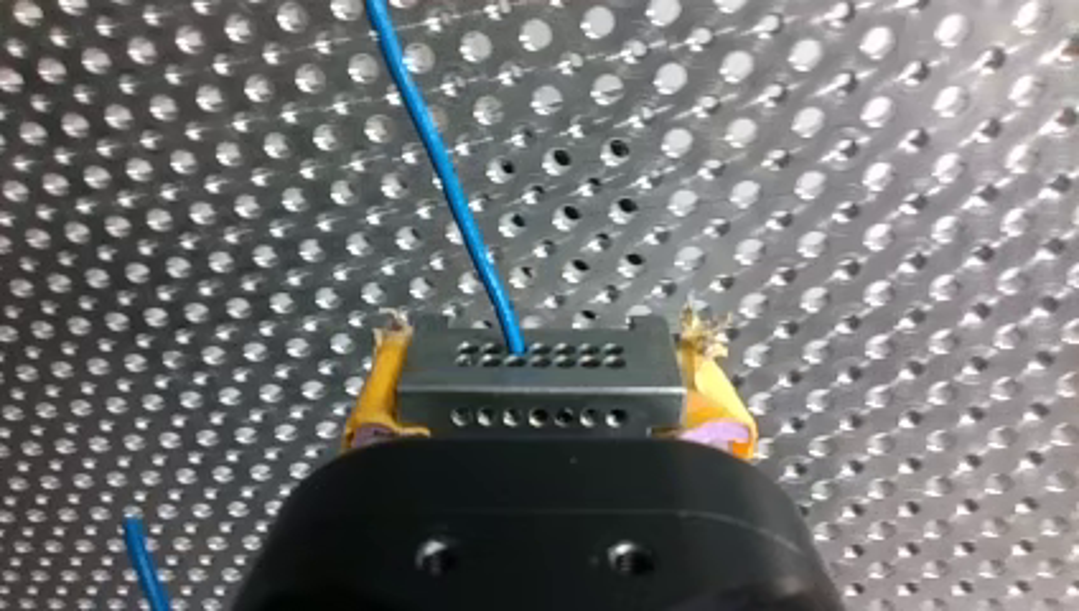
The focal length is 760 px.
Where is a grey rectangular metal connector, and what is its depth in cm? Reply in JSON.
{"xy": [594, 383], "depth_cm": 11.5}
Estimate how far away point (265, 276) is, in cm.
30.1
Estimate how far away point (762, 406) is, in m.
0.285
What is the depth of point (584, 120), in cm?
25.0
